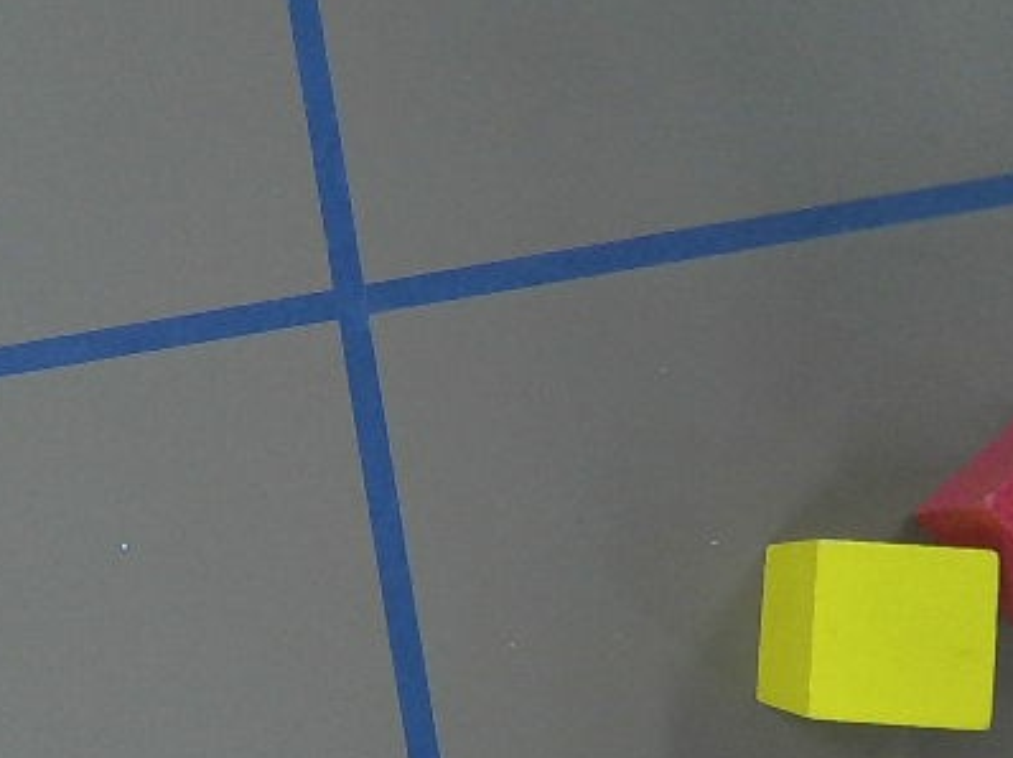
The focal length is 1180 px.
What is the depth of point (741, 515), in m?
0.375
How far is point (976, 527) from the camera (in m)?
0.335
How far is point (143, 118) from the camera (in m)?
0.391
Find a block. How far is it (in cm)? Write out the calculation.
Location: (876, 632)
Opposite edges: (763, 626), (994, 640)
Size in pixels = sqrt((994 - 763)^2 + (640 - 626)^2) = 231 px
Physical size ≈ 6.4 cm
Distance = focal length * physical size / size in pixels = 1180 * 6.4 / 231 = 32.7 cm
